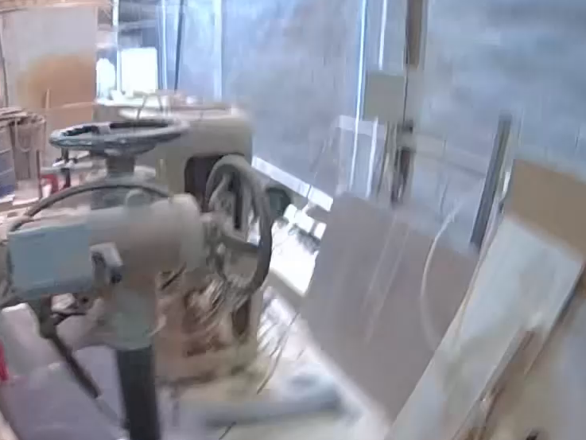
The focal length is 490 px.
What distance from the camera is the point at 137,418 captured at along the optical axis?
79.0cm

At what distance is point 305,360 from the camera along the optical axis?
7.552 feet

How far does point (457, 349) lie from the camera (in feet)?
5.237

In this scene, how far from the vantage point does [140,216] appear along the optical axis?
23.68 inches

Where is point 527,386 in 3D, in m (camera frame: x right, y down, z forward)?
(0.740, 0.473, 1.336)

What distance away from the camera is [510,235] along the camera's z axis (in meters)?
1.589

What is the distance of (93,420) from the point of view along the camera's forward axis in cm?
90.6

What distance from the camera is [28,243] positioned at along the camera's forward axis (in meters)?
0.454

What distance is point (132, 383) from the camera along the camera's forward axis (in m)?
0.766

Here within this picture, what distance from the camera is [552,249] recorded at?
1.435 m
